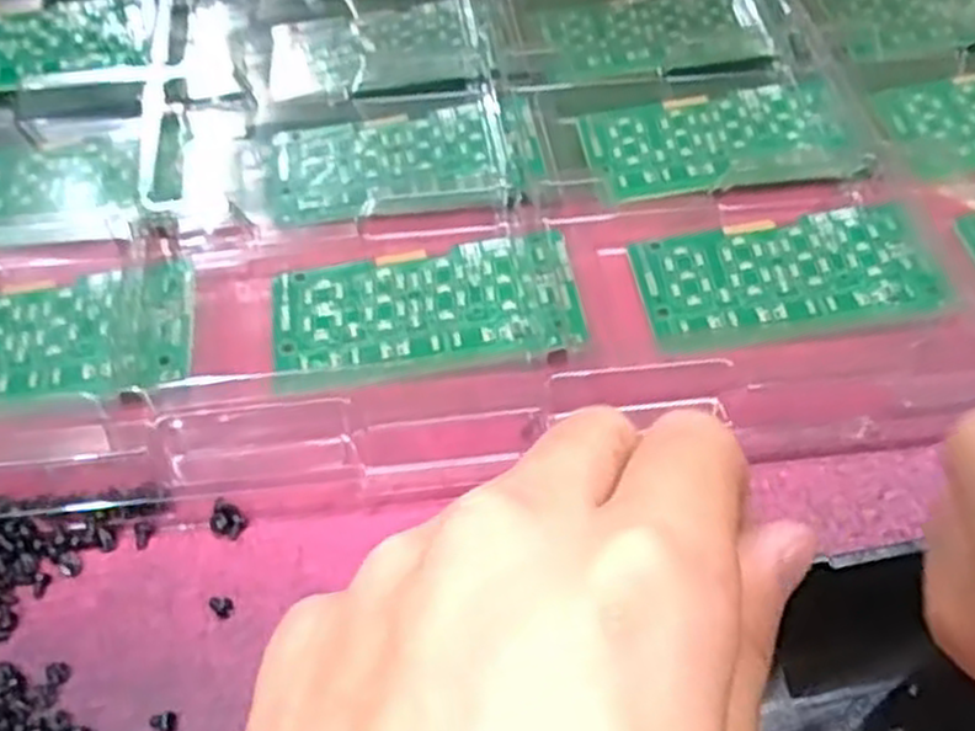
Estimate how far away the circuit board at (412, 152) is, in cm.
33.7
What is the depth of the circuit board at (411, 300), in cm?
29.7
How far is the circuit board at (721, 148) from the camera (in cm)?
34.8
